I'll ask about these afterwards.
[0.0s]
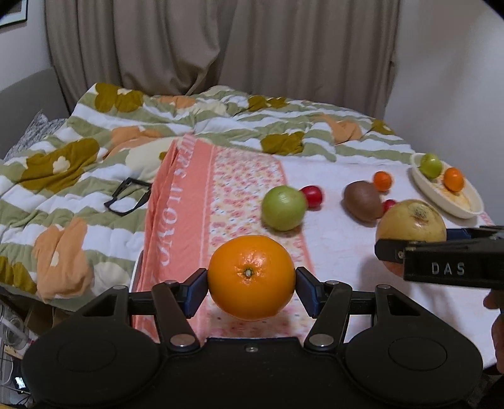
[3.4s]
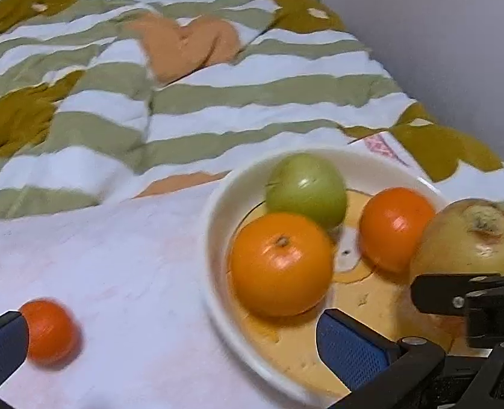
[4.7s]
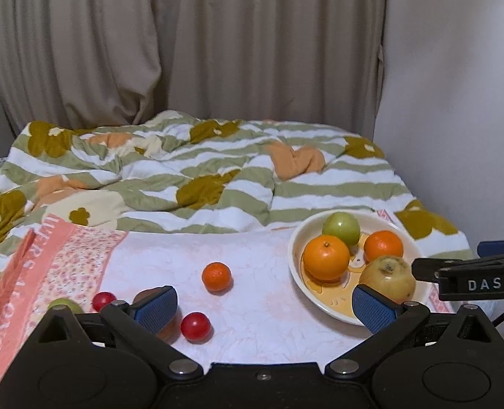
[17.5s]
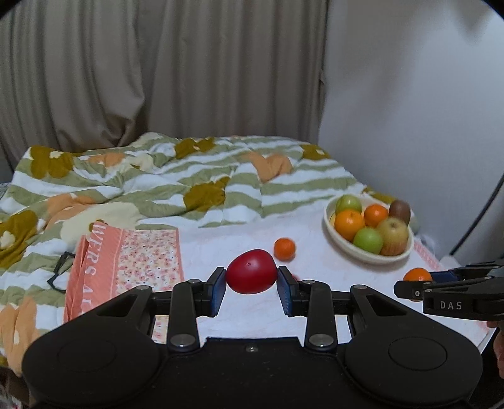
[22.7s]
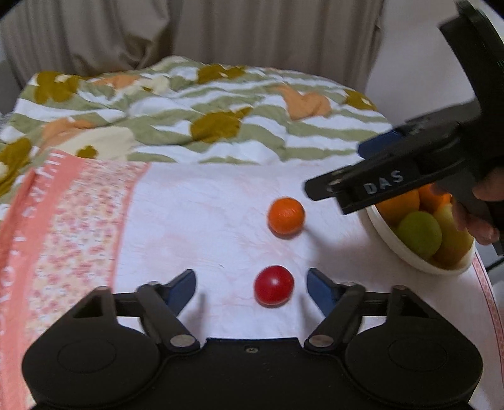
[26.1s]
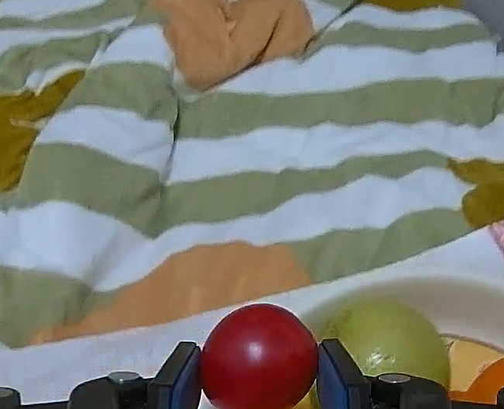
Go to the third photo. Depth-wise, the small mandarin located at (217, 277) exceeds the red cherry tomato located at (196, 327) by 5.1 cm.
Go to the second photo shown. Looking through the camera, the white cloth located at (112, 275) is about 26.6 cm away.
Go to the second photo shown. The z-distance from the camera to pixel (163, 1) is 97.8 cm.
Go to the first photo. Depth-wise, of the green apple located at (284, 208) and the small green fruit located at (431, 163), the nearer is the green apple.
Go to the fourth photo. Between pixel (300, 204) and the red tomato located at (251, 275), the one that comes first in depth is the red tomato located at (251, 275).
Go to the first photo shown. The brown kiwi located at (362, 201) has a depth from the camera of 28.1 cm.
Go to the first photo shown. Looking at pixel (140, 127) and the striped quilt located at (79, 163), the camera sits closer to the striped quilt located at (79, 163).
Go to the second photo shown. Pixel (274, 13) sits 96.2 cm from the camera.
